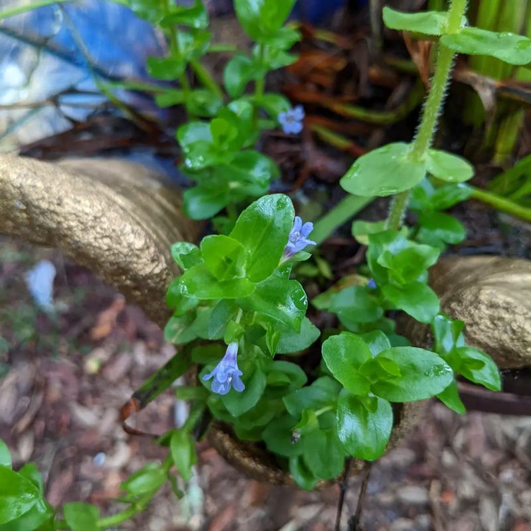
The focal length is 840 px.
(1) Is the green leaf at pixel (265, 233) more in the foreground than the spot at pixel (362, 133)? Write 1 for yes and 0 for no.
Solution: 1
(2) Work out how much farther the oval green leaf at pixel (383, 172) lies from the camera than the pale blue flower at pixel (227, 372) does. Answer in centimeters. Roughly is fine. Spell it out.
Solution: Three centimetres.
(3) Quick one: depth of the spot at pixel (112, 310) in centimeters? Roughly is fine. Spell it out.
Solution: Thirty-two centimetres.
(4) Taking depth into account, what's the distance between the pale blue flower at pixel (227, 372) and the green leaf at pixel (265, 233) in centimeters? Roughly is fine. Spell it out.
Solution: Three centimetres.
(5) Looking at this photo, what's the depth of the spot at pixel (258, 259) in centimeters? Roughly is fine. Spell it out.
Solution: Eighteen centimetres.
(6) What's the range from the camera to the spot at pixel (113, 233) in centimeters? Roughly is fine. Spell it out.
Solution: Twenty-two centimetres.
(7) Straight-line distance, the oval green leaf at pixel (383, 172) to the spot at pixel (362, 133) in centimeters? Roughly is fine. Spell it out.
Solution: Nine centimetres.
